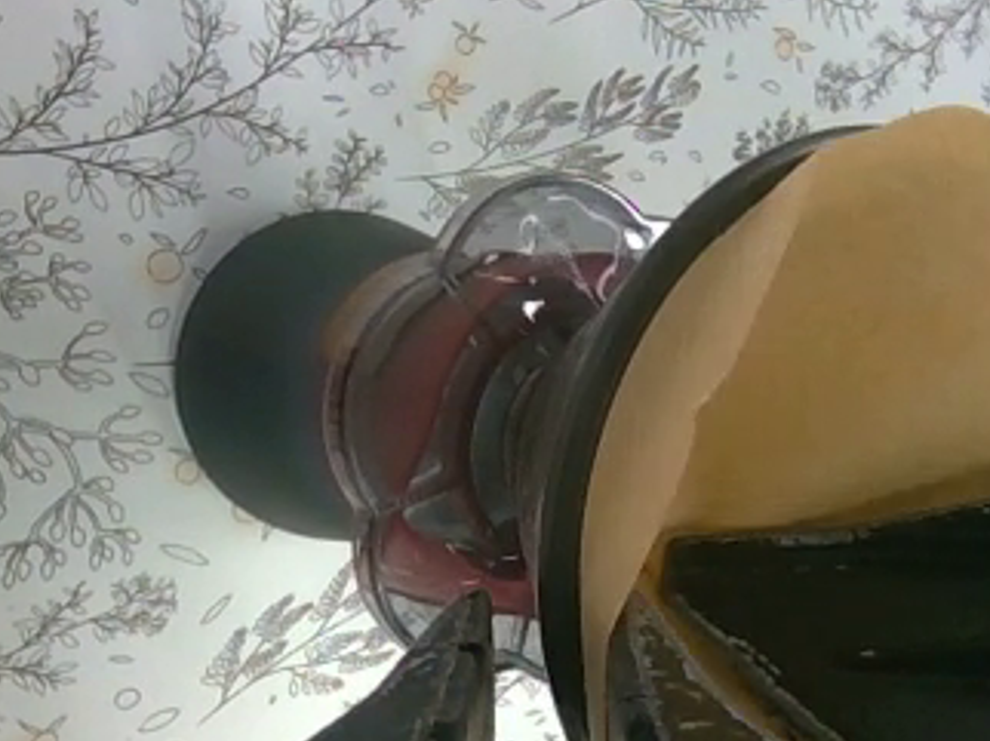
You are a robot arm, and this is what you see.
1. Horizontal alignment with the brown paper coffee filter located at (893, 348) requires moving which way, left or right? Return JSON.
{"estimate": "right"}
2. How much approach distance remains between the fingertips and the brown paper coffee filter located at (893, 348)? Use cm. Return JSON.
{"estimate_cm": 4}
